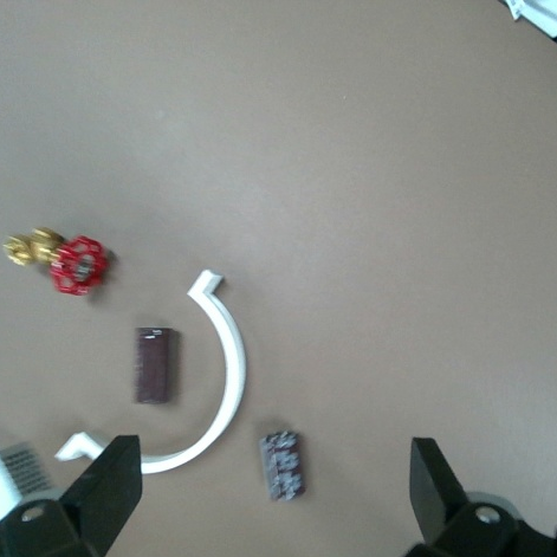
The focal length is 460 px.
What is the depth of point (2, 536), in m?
0.10
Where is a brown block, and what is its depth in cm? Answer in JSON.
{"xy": [154, 363], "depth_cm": 37.1}
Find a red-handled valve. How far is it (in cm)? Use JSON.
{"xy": [59, 260], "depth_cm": 35.7}
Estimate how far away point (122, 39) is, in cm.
41.9
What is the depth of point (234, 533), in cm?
37.4
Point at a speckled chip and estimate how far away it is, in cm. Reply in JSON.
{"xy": [283, 466], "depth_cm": 35.3}
